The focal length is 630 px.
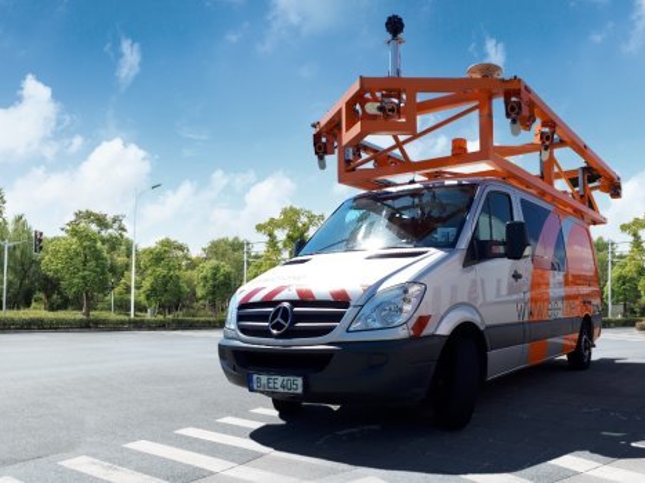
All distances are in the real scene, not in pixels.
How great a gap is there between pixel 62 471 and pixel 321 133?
18.8ft

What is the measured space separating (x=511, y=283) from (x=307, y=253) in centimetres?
209

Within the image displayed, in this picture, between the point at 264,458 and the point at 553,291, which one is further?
the point at 553,291

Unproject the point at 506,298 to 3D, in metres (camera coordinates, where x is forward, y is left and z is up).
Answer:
(6.40, -1.80, -0.57)

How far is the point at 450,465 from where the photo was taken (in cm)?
447

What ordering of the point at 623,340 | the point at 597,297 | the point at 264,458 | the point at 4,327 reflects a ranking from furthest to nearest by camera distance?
the point at 4,327 → the point at 623,340 → the point at 597,297 → the point at 264,458

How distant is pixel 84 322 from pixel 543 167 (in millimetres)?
27194

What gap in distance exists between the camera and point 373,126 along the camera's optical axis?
7.13m

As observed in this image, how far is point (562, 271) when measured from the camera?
27.9ft

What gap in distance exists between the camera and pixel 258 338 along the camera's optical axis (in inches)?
200

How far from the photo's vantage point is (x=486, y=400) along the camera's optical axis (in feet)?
23.3

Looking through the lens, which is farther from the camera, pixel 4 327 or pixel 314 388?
pixel 4 327

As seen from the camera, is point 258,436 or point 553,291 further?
point 553,291

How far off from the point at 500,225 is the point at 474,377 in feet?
5.63

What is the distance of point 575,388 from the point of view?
8.29 metres

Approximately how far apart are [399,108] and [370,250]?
219cm

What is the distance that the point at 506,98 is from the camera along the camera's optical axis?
7195 millimetres

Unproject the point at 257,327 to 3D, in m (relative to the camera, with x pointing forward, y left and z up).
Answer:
(5.11, 0.53, -0.70)

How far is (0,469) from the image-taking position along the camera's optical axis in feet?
13.8

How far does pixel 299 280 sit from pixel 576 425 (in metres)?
2.95

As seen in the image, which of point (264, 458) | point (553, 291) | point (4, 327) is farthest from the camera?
point (4, 327)

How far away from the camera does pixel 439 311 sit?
5.17 metres

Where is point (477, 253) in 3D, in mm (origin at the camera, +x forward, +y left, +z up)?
(5825, -1386, -106)
